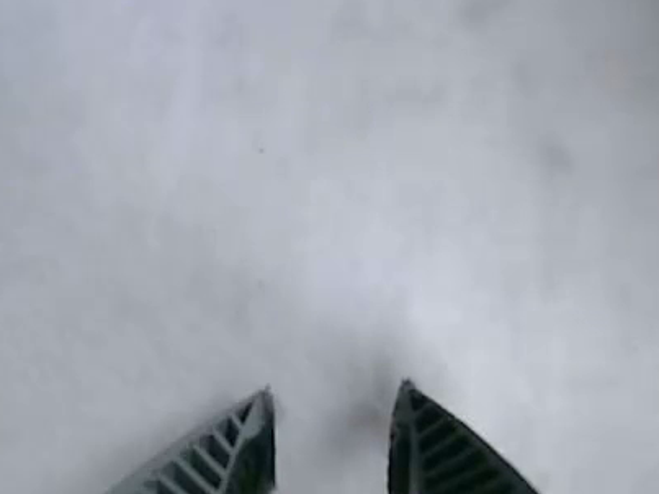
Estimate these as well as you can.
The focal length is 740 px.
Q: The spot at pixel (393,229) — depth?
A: ~0.135 meters.
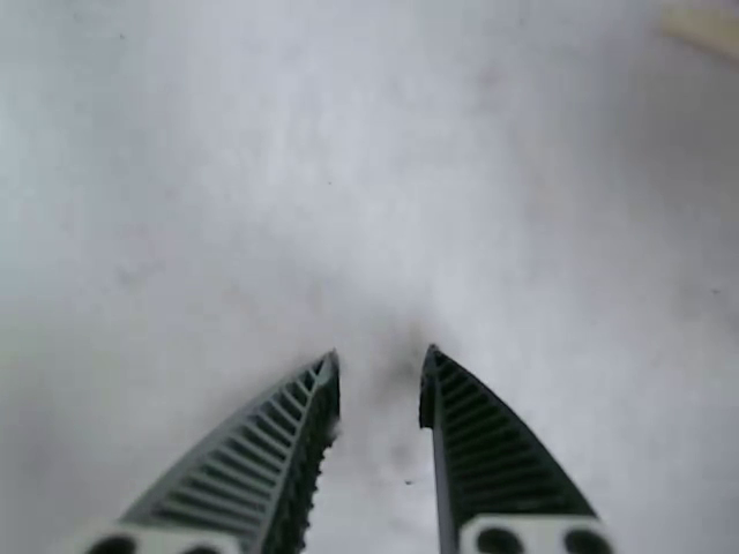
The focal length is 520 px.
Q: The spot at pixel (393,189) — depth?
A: ~0.130 meters.
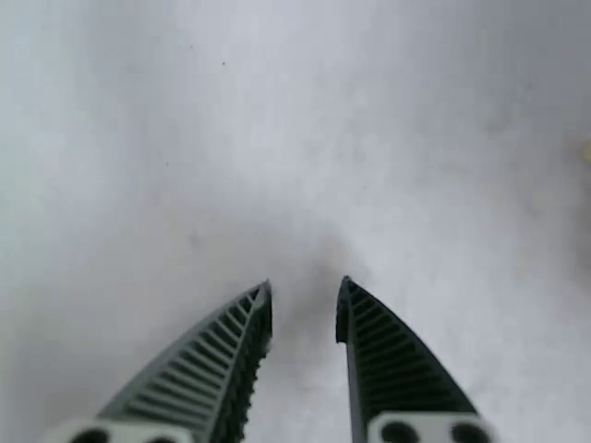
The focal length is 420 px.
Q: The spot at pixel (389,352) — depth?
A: ~0.096 meters.
